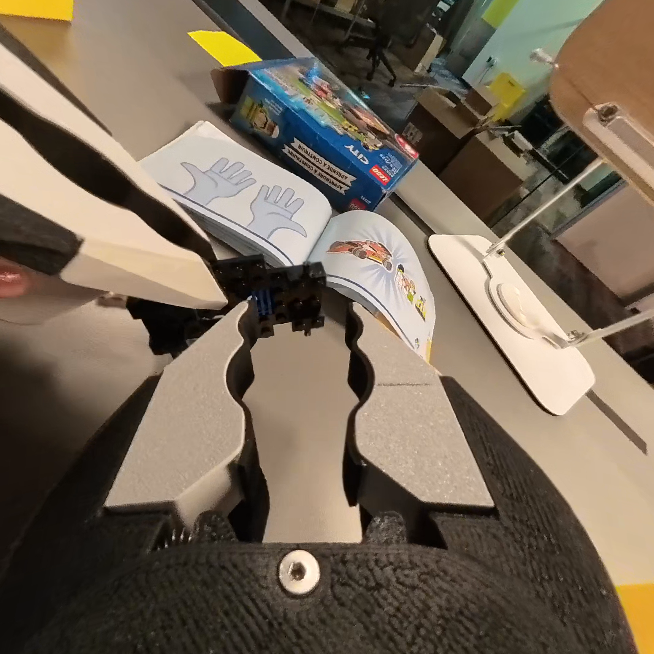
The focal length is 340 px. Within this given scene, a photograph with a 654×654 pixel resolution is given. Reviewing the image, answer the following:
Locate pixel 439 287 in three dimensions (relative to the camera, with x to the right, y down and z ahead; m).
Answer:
(0.112, -0.038, 0.356)

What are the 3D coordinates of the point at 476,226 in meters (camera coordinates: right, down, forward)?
(0.211, -0.142, 0.510)

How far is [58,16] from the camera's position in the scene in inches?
10.38

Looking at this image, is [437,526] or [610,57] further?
[610,57]

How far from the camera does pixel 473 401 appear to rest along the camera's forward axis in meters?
0.088

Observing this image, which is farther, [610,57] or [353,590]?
[610,57]

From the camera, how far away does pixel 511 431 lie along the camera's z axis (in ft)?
0.948

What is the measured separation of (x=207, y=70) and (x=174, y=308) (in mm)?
339

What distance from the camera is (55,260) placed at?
80 millimetres

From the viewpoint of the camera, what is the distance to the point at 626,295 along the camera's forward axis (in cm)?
349.7

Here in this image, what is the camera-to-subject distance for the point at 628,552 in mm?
282

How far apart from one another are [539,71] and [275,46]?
6.625 m

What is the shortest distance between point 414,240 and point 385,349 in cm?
30.7

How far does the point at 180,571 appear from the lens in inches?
1.87

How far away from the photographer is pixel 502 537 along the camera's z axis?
0.194 feet

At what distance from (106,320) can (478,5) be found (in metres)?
7.125

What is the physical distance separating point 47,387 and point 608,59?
45.5 cm

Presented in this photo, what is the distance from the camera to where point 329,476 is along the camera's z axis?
181mm

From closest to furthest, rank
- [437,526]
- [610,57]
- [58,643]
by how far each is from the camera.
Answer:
[58,643] → [437,526] → [610,57]

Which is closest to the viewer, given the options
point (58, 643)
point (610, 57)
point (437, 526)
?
point (58, 643)

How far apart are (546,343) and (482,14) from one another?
22.668 feet

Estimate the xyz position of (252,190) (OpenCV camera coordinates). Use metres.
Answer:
(-0.057, -0.102, 0.257)
